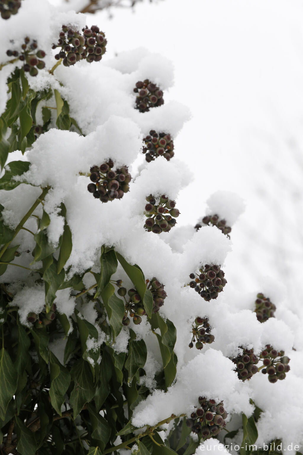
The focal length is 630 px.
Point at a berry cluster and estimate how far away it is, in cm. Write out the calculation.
Location: (80, 45)
Endpoints: (52, 48), (106, 41)
Apparent size = sqrt((106 - 52)^2 + (48 - 41)^2) = 54 px
Real size: about 5.6 cm
Distance from the camera = focal length * real size / apparent size = 630 * 5.6 / 54 = 65.3 cm
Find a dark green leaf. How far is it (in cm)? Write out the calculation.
Location: (57, 382)
Endpoints: (51, 351), (59, 415)
Apparent size = sqrt((59 - 51)^2 + (415 - 351)^2) = 64 px
Real size: about 6.2 cm
Distance from the camera = focal length * real size / apparent size = 630 * 6.2 / 64 = 61.0 cm
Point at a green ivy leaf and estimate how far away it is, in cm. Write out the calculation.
Location: (166, 346)
Endpoints: (157, 313), (170, 384)
Apparent size = sqrt((170 - 157)^2 + (384 - 313)^2) = 72 px
Real size: about 7.3 cm
Distance from the camera = focal length * real size / apparent size = 630 * 7.3 / 72 = 63.9 cm
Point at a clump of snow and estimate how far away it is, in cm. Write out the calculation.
Location: (196, 389)
Endpoints: (133, 411), (237, 377)
Apparent size = sqrt((237 - 133)^2 + (411 - 377)^2) = 109 px
Real size: about 11.4 cm
Distance from the camera = focal length * real size / apparent size = 630 * 11.4 / 109 = 65.9 cm
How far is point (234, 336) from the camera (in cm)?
70.1
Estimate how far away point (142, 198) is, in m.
0.613
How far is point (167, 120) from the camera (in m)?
0.752
